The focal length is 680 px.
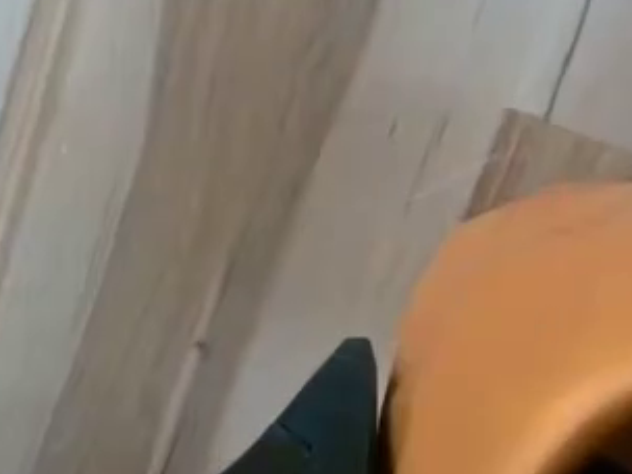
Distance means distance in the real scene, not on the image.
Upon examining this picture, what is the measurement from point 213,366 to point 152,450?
0.024m

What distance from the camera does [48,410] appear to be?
151mm

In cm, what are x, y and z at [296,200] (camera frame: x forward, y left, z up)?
(13.9, 0.4, 0.7)

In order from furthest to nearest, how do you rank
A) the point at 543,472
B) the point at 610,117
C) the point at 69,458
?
the point at 69,458 > the point at 610,117 > the point at 543,472

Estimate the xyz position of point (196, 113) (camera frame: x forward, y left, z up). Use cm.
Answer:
(13.9, 2.4, 2.5)

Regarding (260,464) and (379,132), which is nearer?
(260,464)

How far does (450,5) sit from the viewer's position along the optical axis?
0.130 meters

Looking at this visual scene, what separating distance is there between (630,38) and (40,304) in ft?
0.436

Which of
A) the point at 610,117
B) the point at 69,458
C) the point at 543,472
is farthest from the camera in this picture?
the point at 69,458

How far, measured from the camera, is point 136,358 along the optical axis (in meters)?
0.147

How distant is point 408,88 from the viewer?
0.133m

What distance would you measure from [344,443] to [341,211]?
0.239 feet

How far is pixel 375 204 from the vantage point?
0.137m

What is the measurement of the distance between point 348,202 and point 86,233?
56 mm

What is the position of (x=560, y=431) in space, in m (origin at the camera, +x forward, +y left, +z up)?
(0.059, -0.022, -0.017)

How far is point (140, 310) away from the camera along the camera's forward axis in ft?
0.478

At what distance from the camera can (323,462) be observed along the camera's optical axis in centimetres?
6.6

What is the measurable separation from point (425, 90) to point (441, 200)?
2.2cm

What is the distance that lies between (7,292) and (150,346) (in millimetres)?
34

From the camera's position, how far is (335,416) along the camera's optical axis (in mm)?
77

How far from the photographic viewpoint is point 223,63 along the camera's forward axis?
137mm

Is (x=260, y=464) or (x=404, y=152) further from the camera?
(x=404, y=152)
